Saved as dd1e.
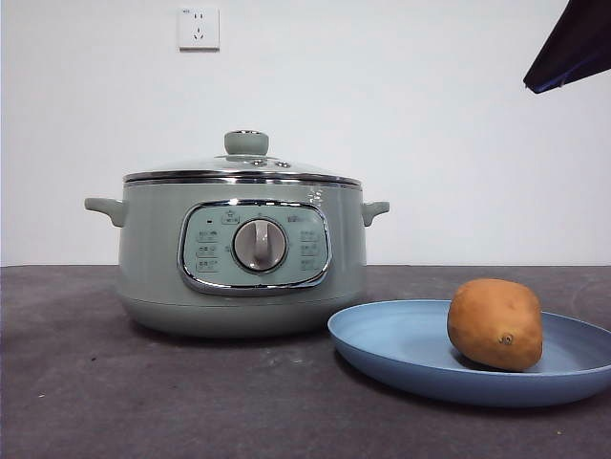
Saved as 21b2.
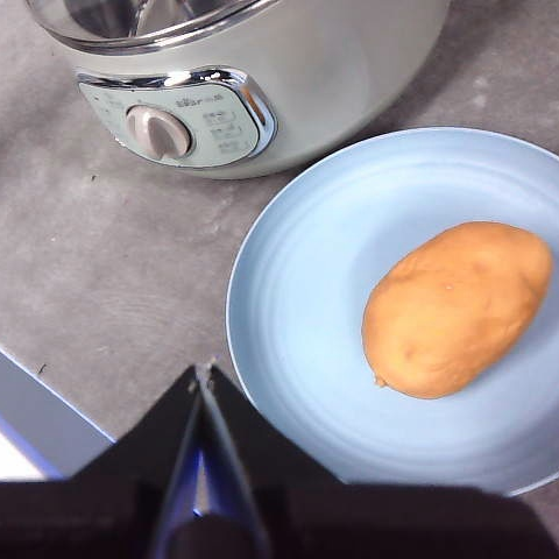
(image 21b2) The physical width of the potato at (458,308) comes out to 6.0 cm.
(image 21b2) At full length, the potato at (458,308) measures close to 9.2 cm.
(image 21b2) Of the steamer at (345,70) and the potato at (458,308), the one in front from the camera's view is the potato.
